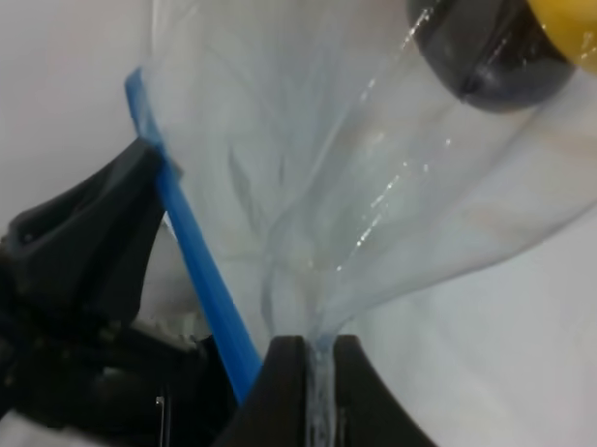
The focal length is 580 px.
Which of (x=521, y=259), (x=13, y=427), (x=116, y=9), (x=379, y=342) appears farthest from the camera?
(x=116, y=9)

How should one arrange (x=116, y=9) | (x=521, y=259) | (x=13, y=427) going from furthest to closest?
(x=116, y=9) > (x=521, y=259) > (x=13, y=427)

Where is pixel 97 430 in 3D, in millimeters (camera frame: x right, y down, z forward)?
(-38, 39, 110)

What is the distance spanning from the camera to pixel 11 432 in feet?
0.27

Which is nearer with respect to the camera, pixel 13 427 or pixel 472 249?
pixel 13 427

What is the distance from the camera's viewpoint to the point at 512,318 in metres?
0.21

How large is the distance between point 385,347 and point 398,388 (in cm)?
2.0

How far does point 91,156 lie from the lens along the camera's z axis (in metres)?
0.89

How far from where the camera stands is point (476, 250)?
0.23 m

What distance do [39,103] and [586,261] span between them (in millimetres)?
792

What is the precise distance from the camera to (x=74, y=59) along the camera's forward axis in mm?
785

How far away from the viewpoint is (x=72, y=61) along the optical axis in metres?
0.79

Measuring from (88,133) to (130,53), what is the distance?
0.469ft

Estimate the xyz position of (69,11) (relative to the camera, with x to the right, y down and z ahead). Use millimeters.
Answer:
(-288, -266, 739)

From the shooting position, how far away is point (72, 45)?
77.2 centimetres

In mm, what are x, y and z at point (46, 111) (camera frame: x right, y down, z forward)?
(-353, -157, 825)

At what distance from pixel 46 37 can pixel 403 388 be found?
2.239ft

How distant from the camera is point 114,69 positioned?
80.9 centimetres

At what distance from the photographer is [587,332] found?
0.19 meters

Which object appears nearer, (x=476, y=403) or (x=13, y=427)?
(x=13, y=427)

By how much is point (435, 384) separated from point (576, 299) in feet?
0.28

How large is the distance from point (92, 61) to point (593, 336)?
0.76 meters

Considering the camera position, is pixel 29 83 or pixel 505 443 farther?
pixel 29 83
